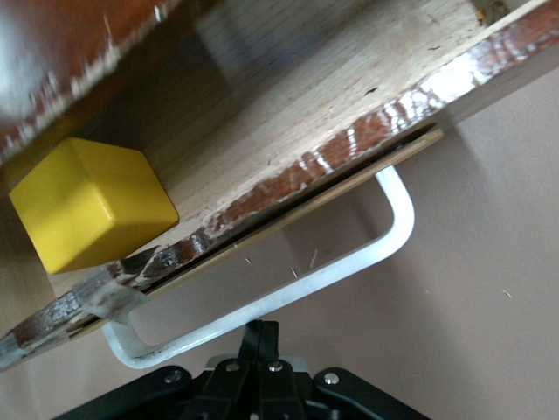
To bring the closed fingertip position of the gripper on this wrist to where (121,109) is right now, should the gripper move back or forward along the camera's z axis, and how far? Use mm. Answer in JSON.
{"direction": "forward", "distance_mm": 20}

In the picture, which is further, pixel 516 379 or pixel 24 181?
pixel 516 379

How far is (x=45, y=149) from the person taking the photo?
122mm

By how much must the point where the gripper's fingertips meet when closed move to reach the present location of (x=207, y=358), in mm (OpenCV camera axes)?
(-66, 85, 181)

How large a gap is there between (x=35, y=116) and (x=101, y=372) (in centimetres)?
38.2

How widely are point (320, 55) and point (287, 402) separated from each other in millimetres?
143

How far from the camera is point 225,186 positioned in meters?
0.18

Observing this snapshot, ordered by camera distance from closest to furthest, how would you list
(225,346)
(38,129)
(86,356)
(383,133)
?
(383,133) → (38,129) → (225,346) → (86,356)

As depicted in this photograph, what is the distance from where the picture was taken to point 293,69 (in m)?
0.16

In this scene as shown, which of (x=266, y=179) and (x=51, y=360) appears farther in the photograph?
(x=51, y=360)

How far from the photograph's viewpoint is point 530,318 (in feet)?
0.82

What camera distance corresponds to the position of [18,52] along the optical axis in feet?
0.37

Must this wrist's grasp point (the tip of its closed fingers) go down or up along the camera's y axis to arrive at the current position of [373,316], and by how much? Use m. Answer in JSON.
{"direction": "down", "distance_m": 0.025}

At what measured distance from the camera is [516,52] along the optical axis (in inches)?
3.23

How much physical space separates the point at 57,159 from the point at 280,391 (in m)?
0.12

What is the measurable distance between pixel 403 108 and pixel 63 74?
0.344 ft

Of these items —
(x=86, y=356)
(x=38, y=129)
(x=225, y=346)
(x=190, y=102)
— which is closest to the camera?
(x=38, y=129)

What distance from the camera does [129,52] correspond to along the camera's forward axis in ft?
0.33

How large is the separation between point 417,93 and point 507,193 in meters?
0.21

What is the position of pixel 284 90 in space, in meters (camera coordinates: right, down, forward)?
(0.001, -0.060, 0.165)

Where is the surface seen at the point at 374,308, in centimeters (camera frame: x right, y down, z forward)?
(7.8, 8.0, 28.7)

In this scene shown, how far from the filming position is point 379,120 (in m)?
0.09

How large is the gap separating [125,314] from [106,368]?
0.31 meters

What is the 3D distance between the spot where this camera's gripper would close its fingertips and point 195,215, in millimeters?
74

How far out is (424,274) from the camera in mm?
271

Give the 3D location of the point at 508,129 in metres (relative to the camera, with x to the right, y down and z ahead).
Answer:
(0.166, -0.061, 0.245)

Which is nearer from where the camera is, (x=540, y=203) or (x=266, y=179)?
(x=266, y=179)
